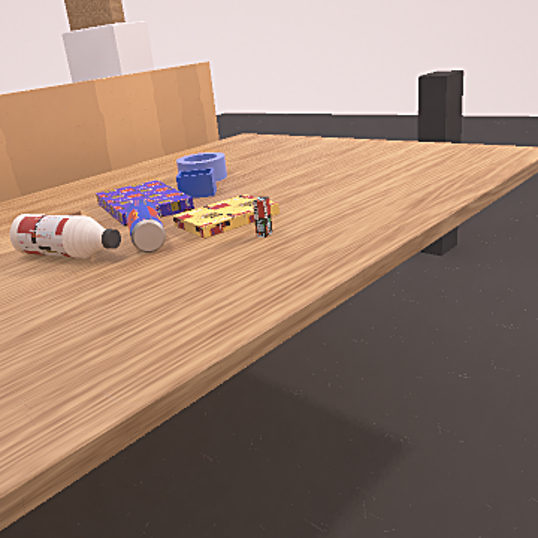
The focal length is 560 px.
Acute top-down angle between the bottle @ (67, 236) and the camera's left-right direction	23 deg
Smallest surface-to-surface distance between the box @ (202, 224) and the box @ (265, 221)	5.2 centimetres
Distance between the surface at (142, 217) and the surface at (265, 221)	18.8 centimetres
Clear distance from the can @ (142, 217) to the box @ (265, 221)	13.8 centimetres
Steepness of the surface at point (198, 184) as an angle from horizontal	90 deg
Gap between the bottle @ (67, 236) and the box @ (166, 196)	10.4 centimetres
